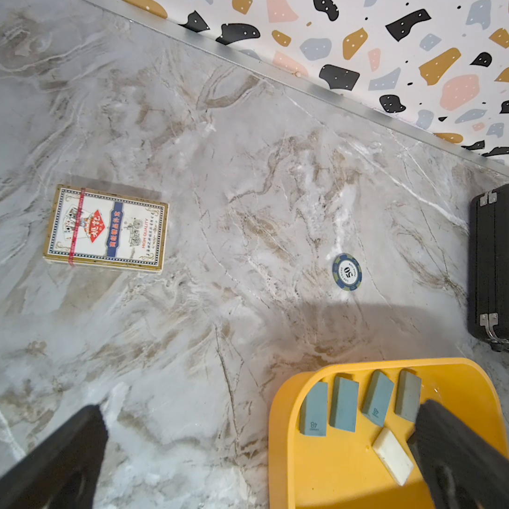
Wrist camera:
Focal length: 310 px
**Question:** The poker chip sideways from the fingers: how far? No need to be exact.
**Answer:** 0.10 m right to line up with the poker chip.

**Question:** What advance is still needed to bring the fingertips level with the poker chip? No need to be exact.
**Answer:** 0.25 m more.

